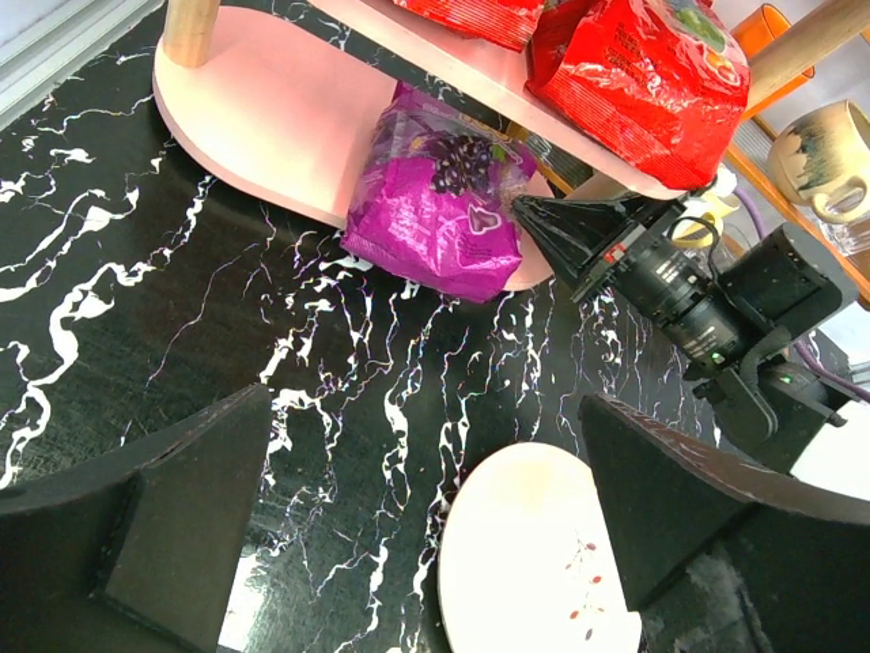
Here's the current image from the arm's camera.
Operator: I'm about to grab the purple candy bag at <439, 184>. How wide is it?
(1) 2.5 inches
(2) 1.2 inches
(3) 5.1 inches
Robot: (3)
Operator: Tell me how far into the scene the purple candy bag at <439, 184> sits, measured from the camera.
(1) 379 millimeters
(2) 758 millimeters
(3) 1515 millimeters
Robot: (1)
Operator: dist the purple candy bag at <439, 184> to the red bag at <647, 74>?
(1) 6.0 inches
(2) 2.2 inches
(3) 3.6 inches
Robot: (1)
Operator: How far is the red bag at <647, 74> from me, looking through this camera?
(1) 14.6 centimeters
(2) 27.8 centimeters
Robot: (2)
